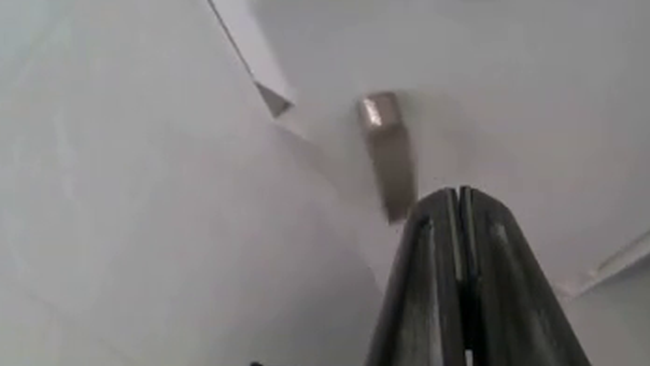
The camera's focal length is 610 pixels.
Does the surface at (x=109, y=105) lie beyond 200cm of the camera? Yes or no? no
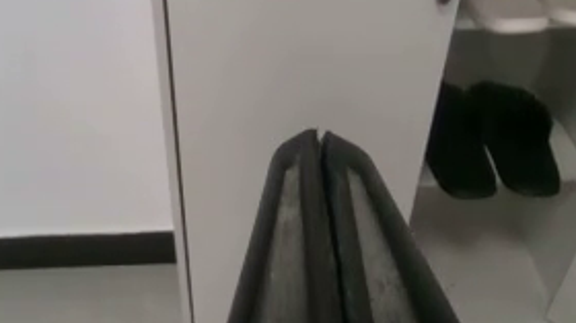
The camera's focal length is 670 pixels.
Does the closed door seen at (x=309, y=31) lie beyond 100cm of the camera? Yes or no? no
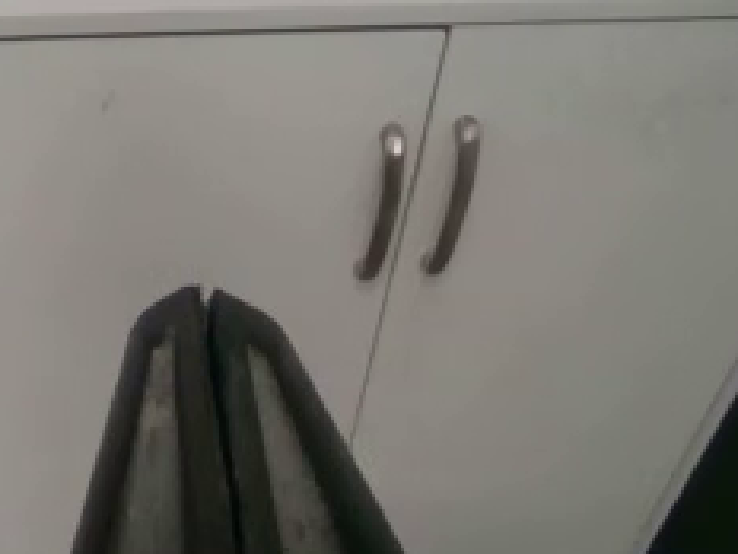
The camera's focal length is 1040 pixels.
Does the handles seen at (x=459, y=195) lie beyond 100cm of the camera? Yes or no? no
